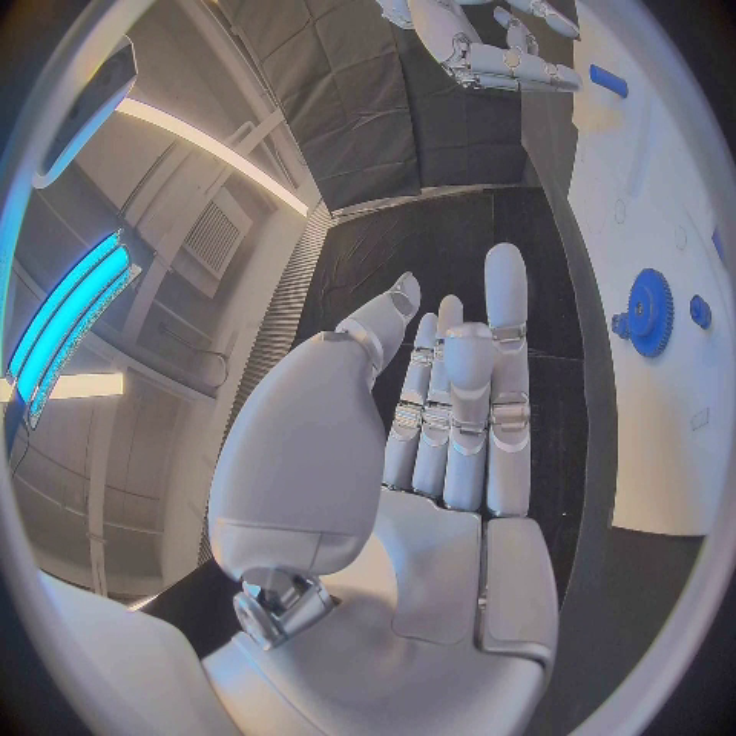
### am i right that the point at [272, 305] is further from camera than the point at [537, 278]
Return a boolean.
true

### what depth is the point at [298, 270] at
In metres, please.
1.37 metres

### From this vantage point, how far off is the point at [236, 213], in metres?
1.43 metres

